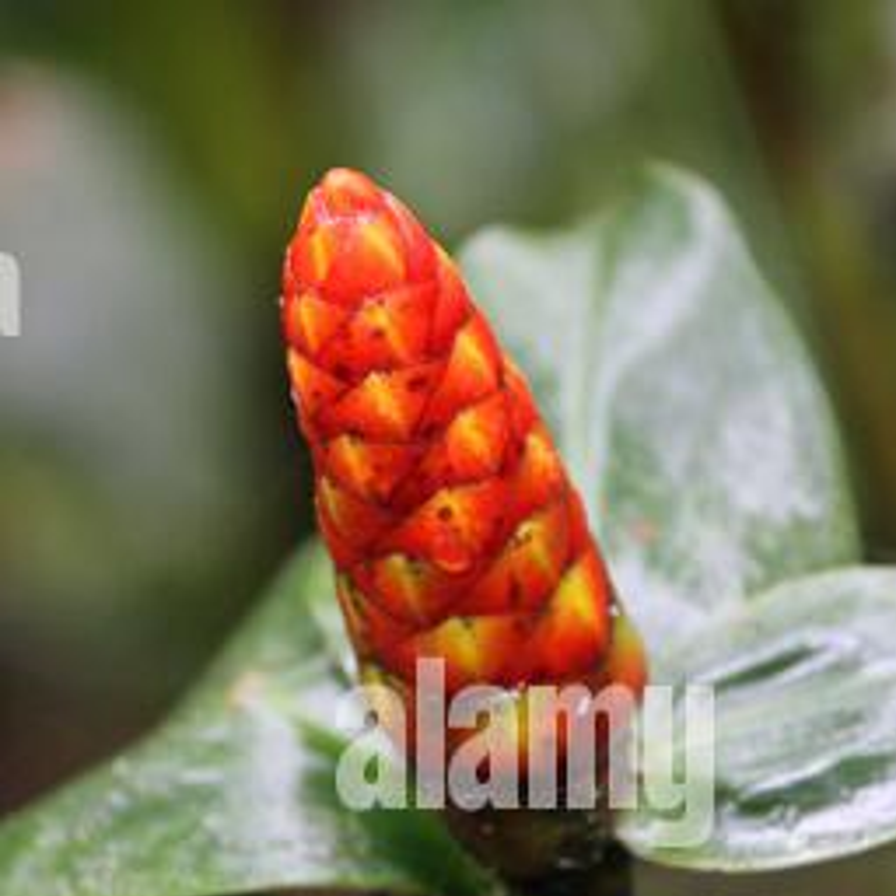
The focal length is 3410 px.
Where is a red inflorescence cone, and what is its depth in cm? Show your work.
Position in the image: (439, 467)
Edge pixels: (320, 187), (523, 747)
Span in pixels = √((523 − 320)² + (747 − 187)²) = 596 px
Physical span ≈ 7.7 cm
Distance = focal length × physical span ÷ span in pixels = 3410 × 7.7 ÷ 596 = 44.1 cm
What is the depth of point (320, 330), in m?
0.427
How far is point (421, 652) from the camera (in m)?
0.455
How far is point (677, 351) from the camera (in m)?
0.570
